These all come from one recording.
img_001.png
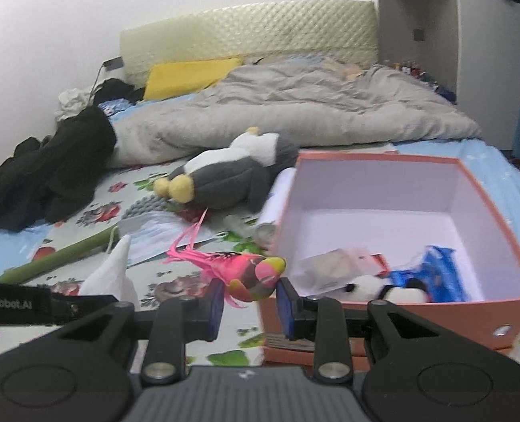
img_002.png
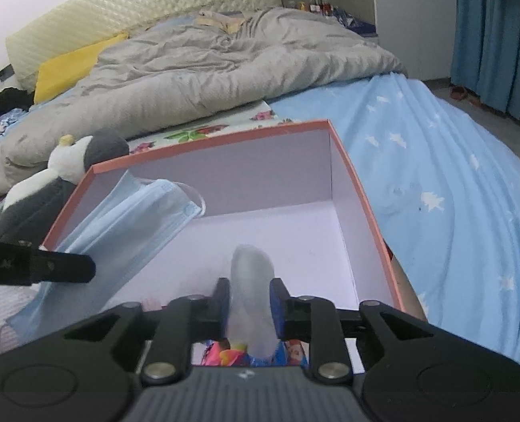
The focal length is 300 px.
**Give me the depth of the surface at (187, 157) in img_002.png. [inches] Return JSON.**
{"estimate_in": 13.2}

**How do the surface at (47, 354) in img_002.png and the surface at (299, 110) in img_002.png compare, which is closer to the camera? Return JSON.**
{"estimate": "surface at (47, 354) in img_002.png"}

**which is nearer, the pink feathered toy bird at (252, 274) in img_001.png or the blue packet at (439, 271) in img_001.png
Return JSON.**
{"estimate": "pink feathered toy bird"}

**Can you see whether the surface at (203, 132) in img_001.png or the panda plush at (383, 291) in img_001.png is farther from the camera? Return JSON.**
{"estimate": "surface at (203, 132) in img_001.png"}

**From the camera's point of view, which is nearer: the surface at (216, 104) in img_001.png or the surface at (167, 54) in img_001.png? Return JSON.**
{"estimate": "surface at (216, 104) in img_001.png"}

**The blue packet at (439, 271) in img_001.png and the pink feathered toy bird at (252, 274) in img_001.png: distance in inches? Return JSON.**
{"estimate_in": 11.5}

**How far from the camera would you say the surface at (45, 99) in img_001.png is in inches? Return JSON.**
{"estimate_in": 58.7}

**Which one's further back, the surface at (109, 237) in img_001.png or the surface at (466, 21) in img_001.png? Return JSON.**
{"estimate": "surface at (466, 21) in img_001.png"}

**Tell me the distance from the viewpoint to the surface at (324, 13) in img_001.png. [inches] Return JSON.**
{"estimate_in": 64.2}

